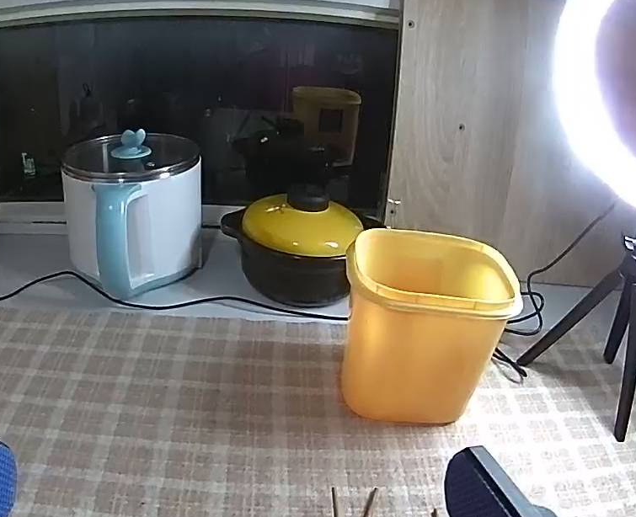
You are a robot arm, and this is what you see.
Query: In three-dimensional space, how far apart are the point at column 137, row 289 and the point at column 476, row 12 (centimeters)? Digits only.
Result: 54.3
Query: Which is closer: the point at column 476, row 12, the point at column 208, row 156?
Result: point at column 476, row 12
Query: From the camera's point of view, how much farther is the point at column 250, row 136 than the point at column 77, row 407 (centimeters)? Digits only.
Result: 32.6
Query: What is the depth value of the point at column 339, row 121 (centimeters)? Digits only.
Result: 74.1
Query: Of the two, the point at column 137, row 289 and the point at column 365, row 444, which is closest to the camera?
Result: point at column 365, row 444
